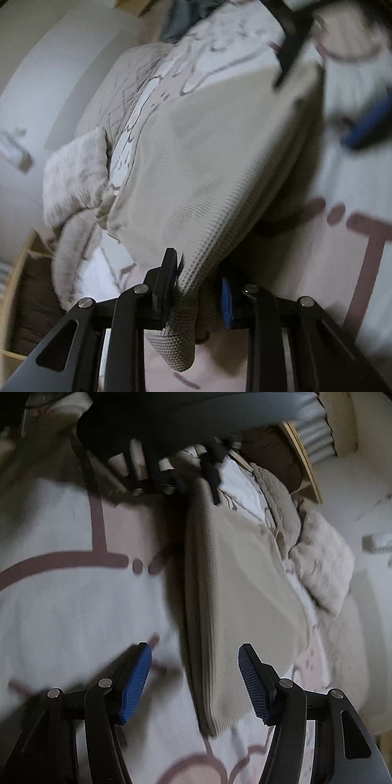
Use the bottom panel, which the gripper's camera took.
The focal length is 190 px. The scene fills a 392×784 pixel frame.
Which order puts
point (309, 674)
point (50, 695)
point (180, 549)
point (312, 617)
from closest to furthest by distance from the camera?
point (50, 695) < point (180, 549) < point (309, 674) < point (312, 617)

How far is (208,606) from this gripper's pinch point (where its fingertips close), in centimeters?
3.2

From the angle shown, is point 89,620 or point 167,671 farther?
point 167,671

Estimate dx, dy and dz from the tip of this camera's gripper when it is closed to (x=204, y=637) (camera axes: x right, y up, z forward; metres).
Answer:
(0.005, 0.008, 0.003)

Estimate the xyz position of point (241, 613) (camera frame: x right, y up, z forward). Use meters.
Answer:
(0.050, -0.027, 0.198)

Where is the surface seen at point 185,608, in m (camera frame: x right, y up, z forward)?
(-0.008, -0.017, 0.150)

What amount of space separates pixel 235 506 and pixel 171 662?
0.351 meters

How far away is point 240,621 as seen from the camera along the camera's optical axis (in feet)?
0.623

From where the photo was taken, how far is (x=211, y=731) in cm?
10.9

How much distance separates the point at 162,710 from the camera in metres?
0.100

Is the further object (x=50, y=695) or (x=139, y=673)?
(x=139, y=673)

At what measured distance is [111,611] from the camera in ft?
0.349

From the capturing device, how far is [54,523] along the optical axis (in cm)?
9.6

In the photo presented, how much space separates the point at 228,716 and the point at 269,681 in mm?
82

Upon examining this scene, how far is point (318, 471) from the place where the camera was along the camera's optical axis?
40.29 inches

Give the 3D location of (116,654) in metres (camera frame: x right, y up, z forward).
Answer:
(-0.047, -0.039, 0.099)

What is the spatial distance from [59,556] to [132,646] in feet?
0.247

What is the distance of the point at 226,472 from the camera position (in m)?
0.374

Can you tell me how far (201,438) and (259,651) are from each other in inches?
8.82

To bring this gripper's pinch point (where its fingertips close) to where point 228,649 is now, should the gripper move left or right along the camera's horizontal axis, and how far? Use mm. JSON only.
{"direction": "right", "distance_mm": 27}

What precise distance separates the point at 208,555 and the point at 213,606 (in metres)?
0.041

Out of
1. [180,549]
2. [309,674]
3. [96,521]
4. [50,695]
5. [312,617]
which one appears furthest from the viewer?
[312,617]

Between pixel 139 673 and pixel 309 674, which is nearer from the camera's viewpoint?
pixel 139 673

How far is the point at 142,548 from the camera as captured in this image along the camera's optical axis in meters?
0.144

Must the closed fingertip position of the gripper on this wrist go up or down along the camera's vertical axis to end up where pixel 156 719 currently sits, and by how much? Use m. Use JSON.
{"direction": "down", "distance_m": 0.039}

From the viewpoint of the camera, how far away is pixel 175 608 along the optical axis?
143 millimetres

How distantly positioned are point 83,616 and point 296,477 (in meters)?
1.120
